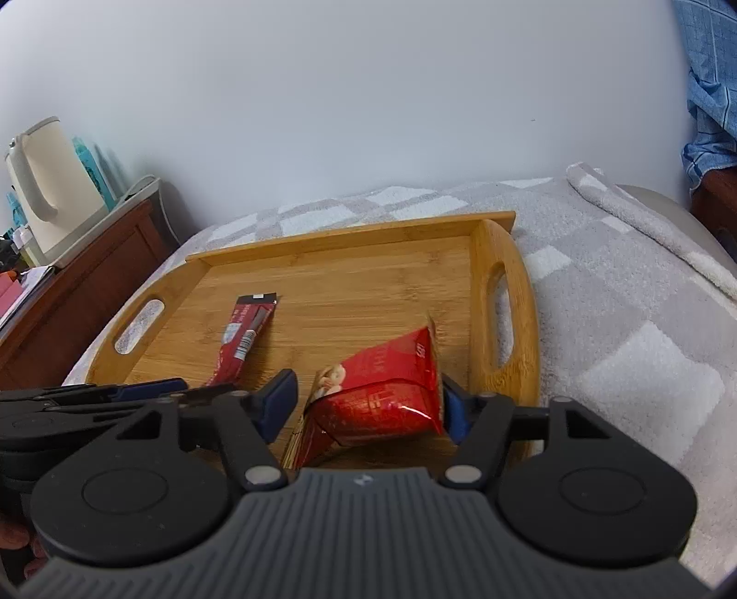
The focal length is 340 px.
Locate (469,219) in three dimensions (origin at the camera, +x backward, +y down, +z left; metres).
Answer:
(-0.283, -0.064, -0.091)

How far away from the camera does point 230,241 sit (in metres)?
0.479

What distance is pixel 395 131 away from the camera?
0.464m

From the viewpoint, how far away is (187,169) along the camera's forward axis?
1.953 feet

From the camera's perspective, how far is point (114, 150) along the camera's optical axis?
0.598 m

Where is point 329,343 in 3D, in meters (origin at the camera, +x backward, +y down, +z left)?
(-0.232, 0.035, 0.024)

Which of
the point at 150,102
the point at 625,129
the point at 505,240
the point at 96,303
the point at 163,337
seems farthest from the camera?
the point at 150,102

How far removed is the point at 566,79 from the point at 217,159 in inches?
23.37

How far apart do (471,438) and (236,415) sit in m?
0.058

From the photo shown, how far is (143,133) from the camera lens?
555mm

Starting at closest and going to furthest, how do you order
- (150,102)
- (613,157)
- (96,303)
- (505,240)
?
(505,240) < (613,157) < (96,303) < (150,102)

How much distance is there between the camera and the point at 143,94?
493 mm

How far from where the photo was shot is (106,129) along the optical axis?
1.842 feet

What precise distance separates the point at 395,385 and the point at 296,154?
0.499m

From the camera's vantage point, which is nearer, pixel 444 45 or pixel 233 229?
pixel 444 45

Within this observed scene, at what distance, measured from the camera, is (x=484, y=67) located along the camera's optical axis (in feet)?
1.201

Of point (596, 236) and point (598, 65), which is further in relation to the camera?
point (598, 65)

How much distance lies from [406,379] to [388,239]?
0.207 m

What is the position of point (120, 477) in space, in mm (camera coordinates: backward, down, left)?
(-46, 35, 46)

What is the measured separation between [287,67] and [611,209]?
47.6 cm

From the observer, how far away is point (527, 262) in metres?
0.258

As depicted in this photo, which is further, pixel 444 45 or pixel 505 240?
pixel 444 45
